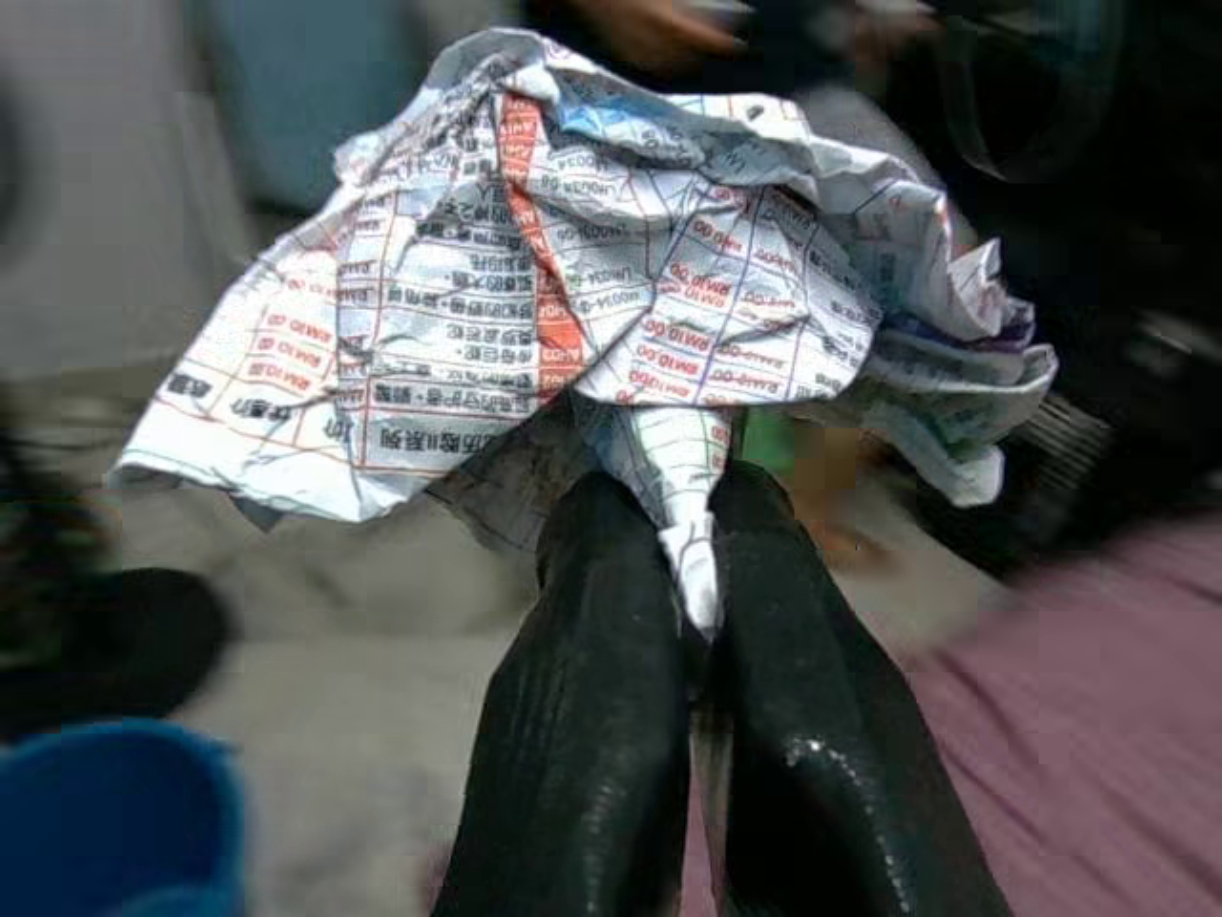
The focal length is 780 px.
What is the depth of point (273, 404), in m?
0.092
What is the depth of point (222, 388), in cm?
9.4
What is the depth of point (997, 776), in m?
0.428
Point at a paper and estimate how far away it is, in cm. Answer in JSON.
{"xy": [566, 239], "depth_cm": 9.7}
